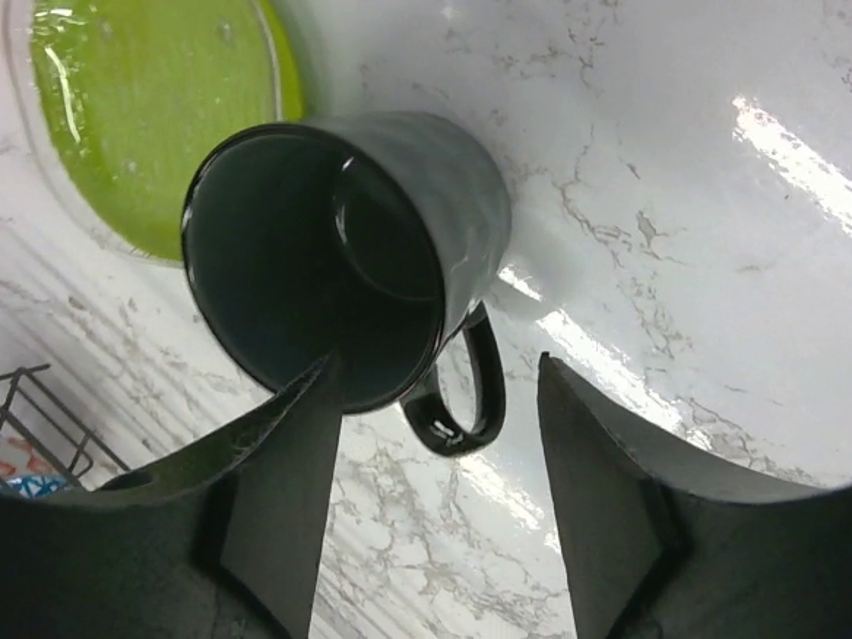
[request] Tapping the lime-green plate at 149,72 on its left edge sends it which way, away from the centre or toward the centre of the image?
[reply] Toward the centre
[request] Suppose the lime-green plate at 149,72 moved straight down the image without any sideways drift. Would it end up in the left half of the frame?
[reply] Yes
